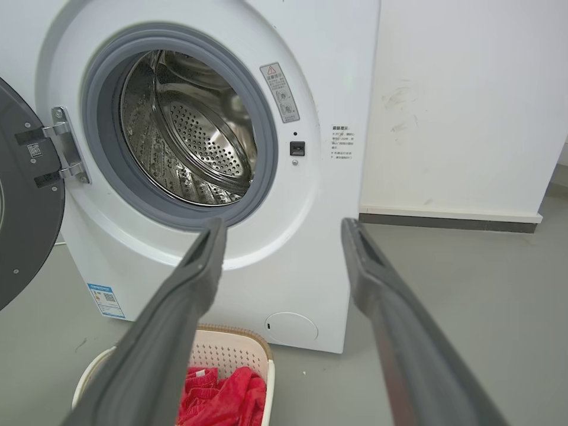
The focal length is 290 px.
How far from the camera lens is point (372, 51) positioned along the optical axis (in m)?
0.34

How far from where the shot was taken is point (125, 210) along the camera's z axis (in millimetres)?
564

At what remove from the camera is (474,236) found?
3.405ft

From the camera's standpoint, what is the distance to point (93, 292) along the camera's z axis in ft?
2.27

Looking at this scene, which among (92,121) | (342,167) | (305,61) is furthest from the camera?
(92,121)

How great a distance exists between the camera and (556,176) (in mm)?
1306

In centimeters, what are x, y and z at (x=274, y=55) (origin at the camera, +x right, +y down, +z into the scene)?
(-1.3, -20.8, 38.1)

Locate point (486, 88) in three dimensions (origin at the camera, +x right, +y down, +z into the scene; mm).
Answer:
(601, -370, 856)

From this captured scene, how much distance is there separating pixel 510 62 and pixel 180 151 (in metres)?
0.99

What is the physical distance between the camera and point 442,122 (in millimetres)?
922

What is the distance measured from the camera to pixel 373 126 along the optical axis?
37.67 inches

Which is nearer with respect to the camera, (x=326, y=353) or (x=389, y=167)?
(x=326, y=353)

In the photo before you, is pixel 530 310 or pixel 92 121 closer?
pixel 92 121

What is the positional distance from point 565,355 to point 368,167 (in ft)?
2.32

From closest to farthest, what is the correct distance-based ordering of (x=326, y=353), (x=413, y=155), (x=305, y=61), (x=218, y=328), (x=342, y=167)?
1. (x=305, y=61)
2. (x=342, y=167)
3. (x=218, y=328)
4. (x=326, y=353)
5. (x=413, y=155)

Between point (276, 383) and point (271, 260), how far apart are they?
28.7cm

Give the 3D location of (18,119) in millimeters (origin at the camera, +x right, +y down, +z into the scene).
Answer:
(-406, -142, 422)

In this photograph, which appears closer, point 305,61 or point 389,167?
point 305,61

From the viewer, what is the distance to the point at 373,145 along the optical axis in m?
0.99

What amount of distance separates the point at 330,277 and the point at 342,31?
0.38m

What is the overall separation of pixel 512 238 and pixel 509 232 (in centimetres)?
3.8

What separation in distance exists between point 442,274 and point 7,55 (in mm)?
1107

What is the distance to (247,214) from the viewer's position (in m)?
0.52
